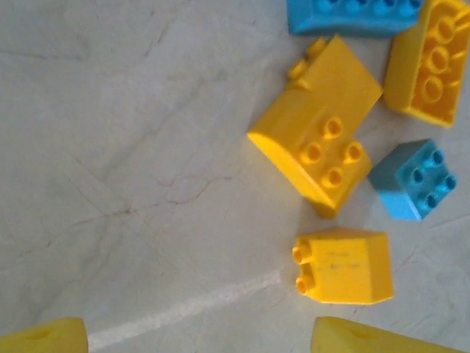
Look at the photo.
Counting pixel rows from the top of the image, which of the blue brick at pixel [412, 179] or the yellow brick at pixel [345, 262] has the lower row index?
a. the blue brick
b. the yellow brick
a
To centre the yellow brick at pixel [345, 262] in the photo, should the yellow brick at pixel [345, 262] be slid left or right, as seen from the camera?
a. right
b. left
b
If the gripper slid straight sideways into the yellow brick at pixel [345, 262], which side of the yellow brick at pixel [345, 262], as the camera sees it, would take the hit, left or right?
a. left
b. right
a
